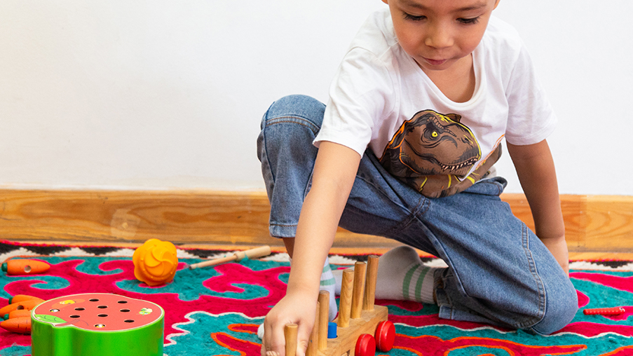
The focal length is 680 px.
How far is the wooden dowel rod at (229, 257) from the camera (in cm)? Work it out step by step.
Edges: (188, 266), (271, 249)
Physical span: about 15.0 cm
Span in pixels = sqrt((271 - 188)^2 + (266 - 249)^2) = 85 px
Distance from the camera = focal length * physical span / span in pixels = 680 * 15.0 / 85 = 120.0 cm
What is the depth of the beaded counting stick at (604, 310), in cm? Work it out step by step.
Edges: (583, 313), (625, 310)
Physical span: about 6.4 cm
Span in pixels = sqrt((625 - 583)^2 + (313 - 310)^2) = 42 px
Distance from the camera = focal length * physical span / span in pixels = 680 * 6.4 / 42 = 103.6 cm
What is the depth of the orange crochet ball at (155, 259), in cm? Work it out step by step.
Edges: (155, 238), (155, 285)
Physical span: about 7.3 cm
Span in pixels = 285 - 238 = 47 px
Distance from the camera = focal length * physical span / span in pixels = 680 * 7.3 / 47 = 105.6 cm
